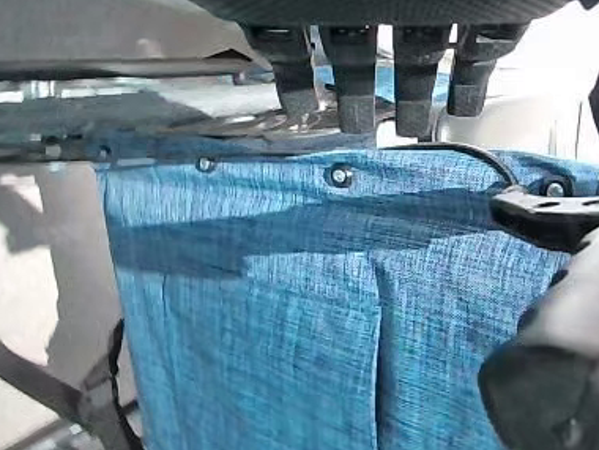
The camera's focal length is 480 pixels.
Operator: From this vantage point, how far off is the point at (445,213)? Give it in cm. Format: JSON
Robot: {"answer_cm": 25}
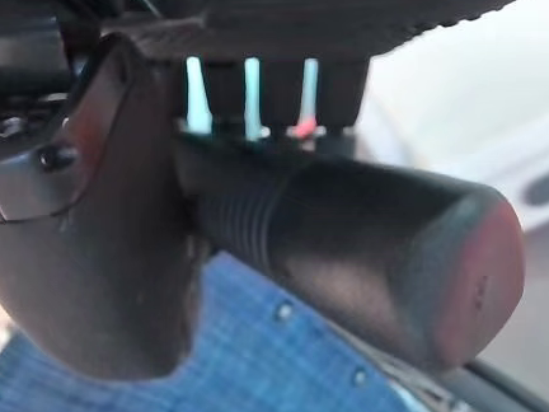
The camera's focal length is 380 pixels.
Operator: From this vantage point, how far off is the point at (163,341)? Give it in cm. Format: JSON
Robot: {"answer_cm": 8}
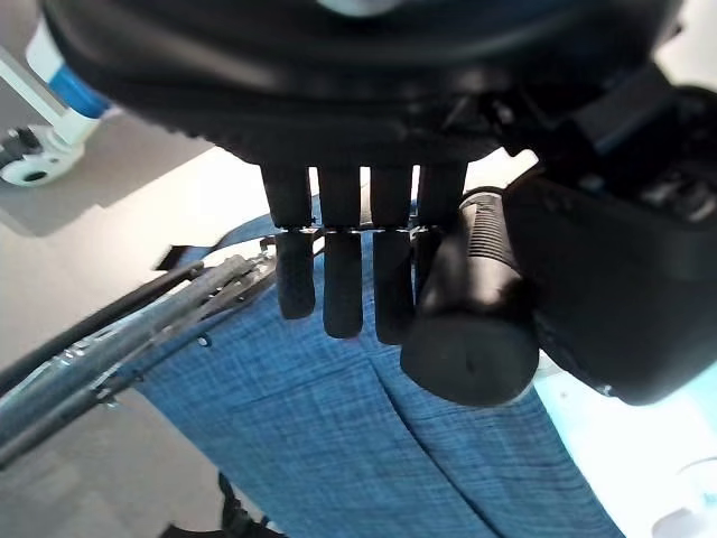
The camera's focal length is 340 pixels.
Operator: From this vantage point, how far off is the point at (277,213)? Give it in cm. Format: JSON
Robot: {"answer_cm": 12}
